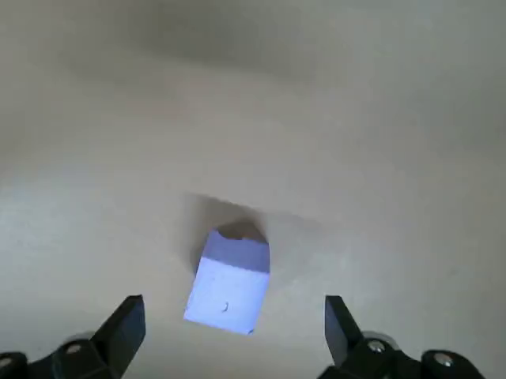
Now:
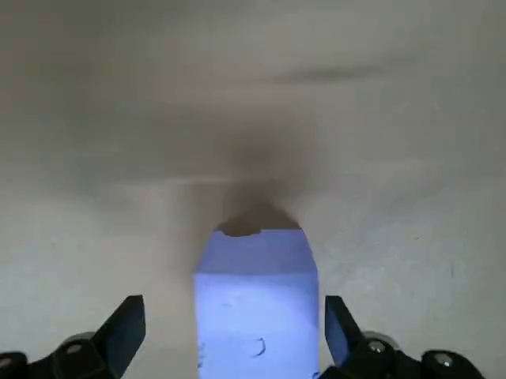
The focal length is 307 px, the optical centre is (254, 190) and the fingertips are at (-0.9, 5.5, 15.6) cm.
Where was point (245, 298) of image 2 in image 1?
[224, 280]
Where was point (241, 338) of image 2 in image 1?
[216, 299]
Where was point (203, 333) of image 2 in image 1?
[194, 291]
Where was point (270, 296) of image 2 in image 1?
[239, 280]
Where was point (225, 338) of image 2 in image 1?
[207, 296]
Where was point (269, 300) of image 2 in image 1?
[237, 285]
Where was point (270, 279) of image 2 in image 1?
[242, 270]
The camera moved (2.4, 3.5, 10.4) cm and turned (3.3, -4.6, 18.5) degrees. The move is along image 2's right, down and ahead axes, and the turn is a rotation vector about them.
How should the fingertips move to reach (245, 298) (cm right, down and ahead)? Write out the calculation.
Match in image 1: (224, 280)
Lens distortion: small
With the camera's turn undone = (224, 280) rotated by (-3.3, 4.6, -18.5) degrees = (281, 300)
Parallax in x = 281 - 245 = 36 px
Pixels from centre = 281 - 254 = 27 px
Depth = (focal length * move right - pixels from centre * move ahead) / parallax = (307 * 2.4 - 27 * 10.4) / 36 = (736.8 - 280.8) / 36 = 456 / 36 = 12.7 cm
Right of the camera = (x - centre x) * depth / focal length = (245 - 254) * 12.7 / 307 = -0.4 cm
Down from the camera = (y - centre y) * depth / focal length = (298 - 190) * 12.7 / 307 = 4.5 cm
From the fingertips = (right, down, depth) - fingertips = (-0.4, 4.5, 12.7) - (-0.9, 5.5, 15.6) = (0.5, -1.0, -2.9) cm
Would the fingertips close on that exact spot? maybe
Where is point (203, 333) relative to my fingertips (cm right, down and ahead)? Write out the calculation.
Match in image 1: (194, 291)
Lens distortion: small
With the camera's turn undone = (194, 291) rotated by (-3.3, 4.6, -18.5) degrees = (256, 320)
Parallax in x = 256 - 203 = 53 px
Pixels from centre = 256 - 254 = 2 px
Depth = (focal length * move right - pixels from centre * move ahead) / parallax = (307 * 2.4 - 2 * 10.4) / 53 = (736.8 - 20.8) / 53 = 716 / 53 = 13.5 cm
Right of the camera = (x - centre x) * depth / focal length = (203 - 254) * 13.5 / 307 = -2.2 cm
Down from the camera = (y - centre y) * depth / focal length = (333 - 190) * 13.5 / 307 = 6.3 cm
From the fingertips = (right, down, depth) - fingertips = (-2.2, 6.3, 13.5) - (-0.9, 5.5, 15.6) = (-1.3, 0.8, -2.1) cm
Would the fingertips close on that exact spot? yes
